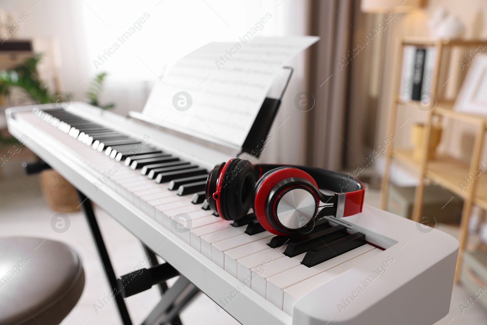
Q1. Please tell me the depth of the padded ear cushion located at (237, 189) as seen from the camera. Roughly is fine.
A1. Looking through the camera, the padded ear cushion located at (237, 189) is about 56 centimeters away.

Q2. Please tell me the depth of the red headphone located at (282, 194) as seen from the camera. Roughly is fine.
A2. Looking through the camera, the red headphone located at (282, 194) is about 51 centimeters away.

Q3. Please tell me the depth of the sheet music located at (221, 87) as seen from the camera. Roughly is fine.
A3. Looking through the camera, the sheet music located at (221, 87) is about 84 centimeters away.

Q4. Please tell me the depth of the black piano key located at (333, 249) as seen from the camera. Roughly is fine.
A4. Looking through the camera, the black piano key located at (333, 249) is about 52 centimeters away.

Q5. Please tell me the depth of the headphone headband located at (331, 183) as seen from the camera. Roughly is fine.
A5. Looking through the camera, the headphone headband located at (331, 183) is about 63 centimeters away.

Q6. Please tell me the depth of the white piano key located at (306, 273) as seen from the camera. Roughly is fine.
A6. Looking through the camera, the white piano key located at (306, 273) is about 49 centimeters away.

